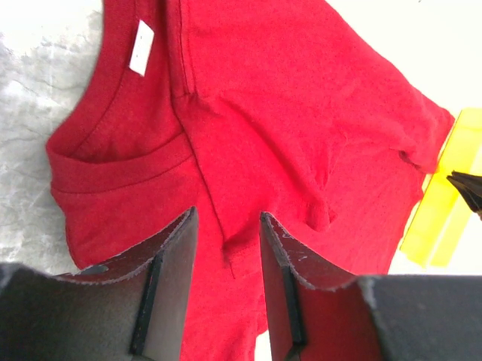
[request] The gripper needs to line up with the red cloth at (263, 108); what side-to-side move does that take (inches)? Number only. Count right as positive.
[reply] 1.0
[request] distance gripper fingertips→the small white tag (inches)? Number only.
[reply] 4.6
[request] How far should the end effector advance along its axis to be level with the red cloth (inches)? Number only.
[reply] 4.8
